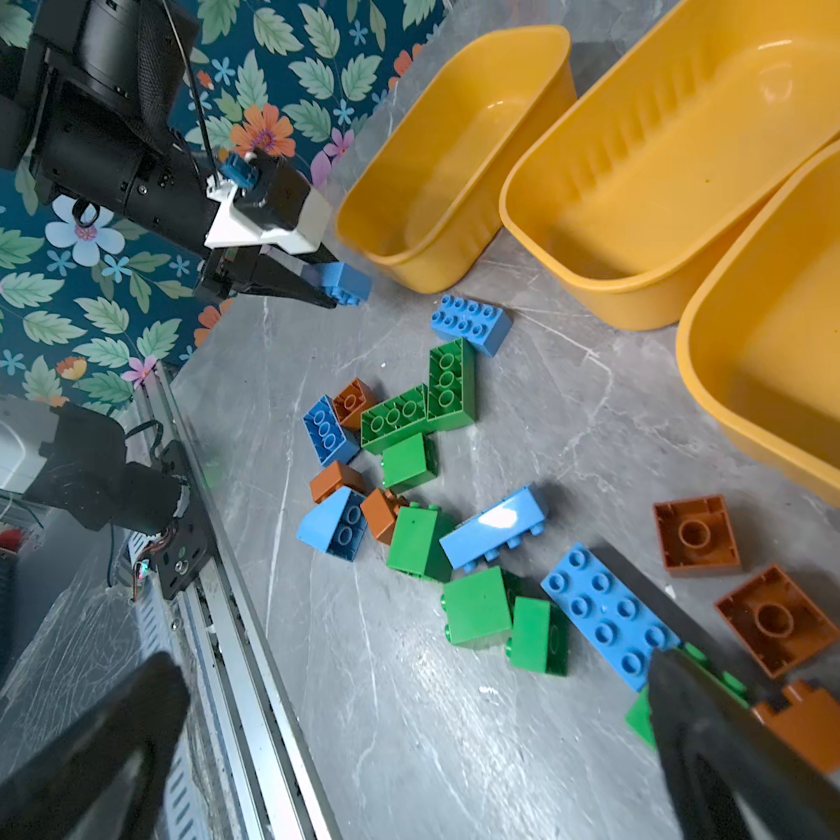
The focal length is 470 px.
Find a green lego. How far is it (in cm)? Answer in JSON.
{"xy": [452, 395], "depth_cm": 35.5}
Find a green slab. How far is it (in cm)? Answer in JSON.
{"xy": [419, 529], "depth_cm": 30.7}
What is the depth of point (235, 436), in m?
0.540
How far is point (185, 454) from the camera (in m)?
0.584
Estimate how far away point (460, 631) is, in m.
0.263
